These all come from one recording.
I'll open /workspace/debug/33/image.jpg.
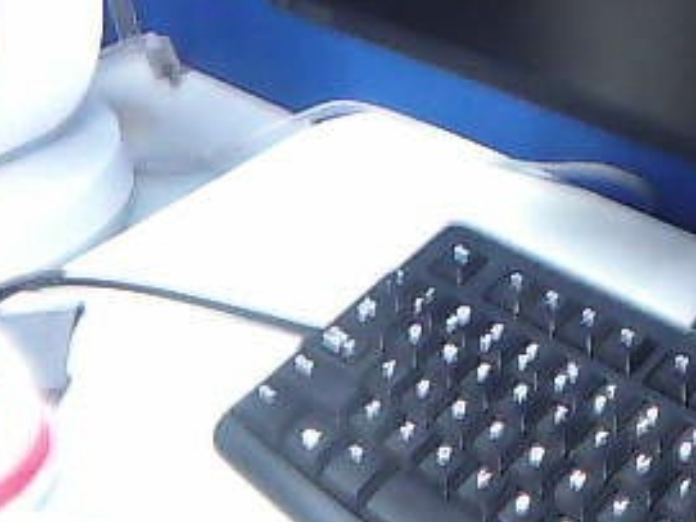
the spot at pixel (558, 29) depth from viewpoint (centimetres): 38
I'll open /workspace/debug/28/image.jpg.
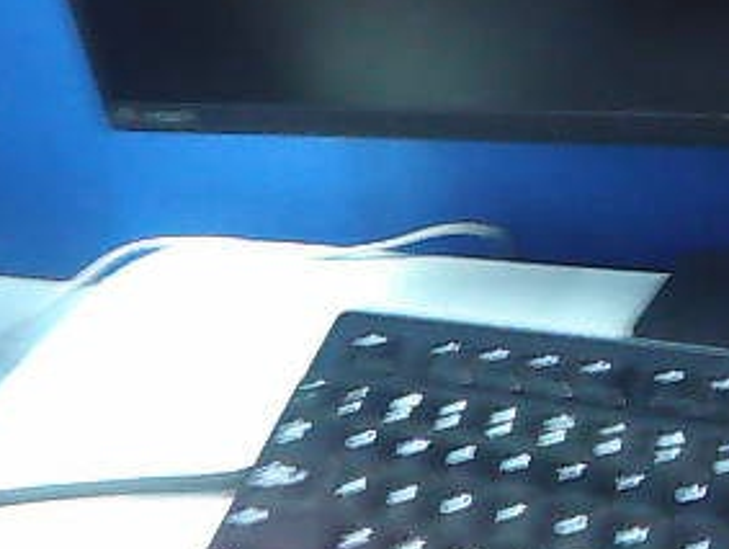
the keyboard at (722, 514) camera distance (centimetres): 37
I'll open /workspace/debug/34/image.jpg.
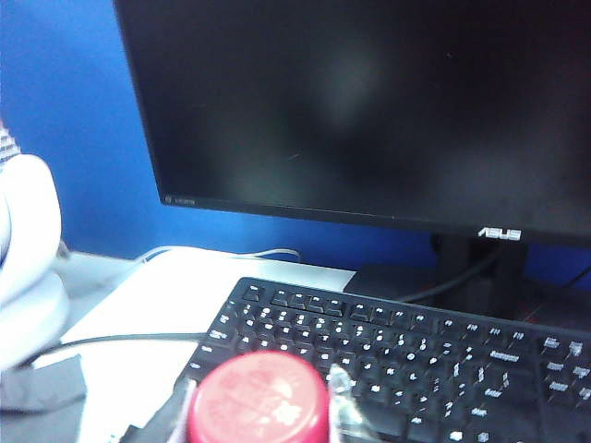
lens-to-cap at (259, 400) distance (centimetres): 9
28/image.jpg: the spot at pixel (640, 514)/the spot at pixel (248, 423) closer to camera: spot at pixel (640, 514)
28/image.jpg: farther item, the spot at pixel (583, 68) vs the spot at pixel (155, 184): spot at pixel (155, 184)
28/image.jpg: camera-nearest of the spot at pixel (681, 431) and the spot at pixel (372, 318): spot at pixel (681, 431)
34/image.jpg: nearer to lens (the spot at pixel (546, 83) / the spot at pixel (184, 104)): spot at pixel (546, 83)
